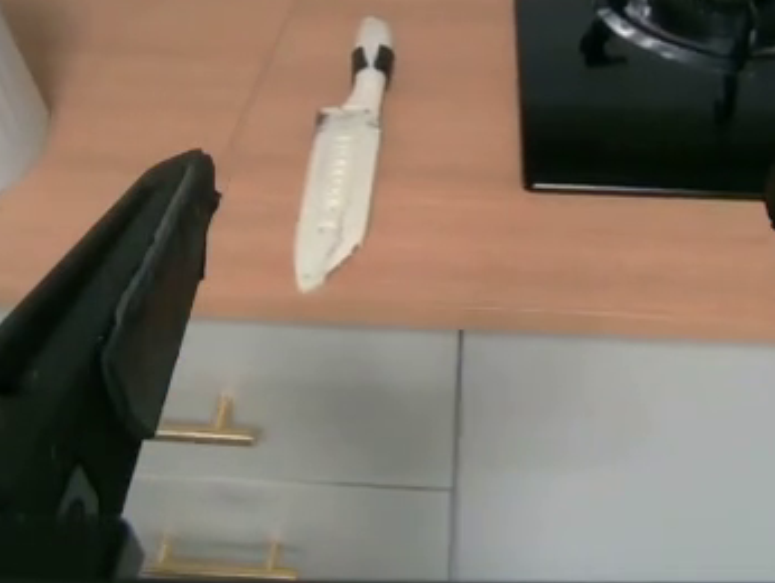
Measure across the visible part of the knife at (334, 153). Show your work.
True size ≈ 4.4 cm
Edges: (311, 150), (377, 161)
Apparent size = √((377 − 311)² + (161 − 150)²) = 67 px
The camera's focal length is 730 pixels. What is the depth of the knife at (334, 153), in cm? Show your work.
Distance = focal length × true size ÷ apparent size = 730 × 4.4 ÷ 67 = 47.9 cm
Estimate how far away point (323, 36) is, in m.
0.604
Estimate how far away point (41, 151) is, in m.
0.479
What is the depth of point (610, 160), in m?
0.493
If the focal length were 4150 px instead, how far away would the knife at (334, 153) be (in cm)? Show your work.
Distance = focal length × true size ÷ apparent size = 4150 × 4.4 ÷ 67 = 272.5 cm
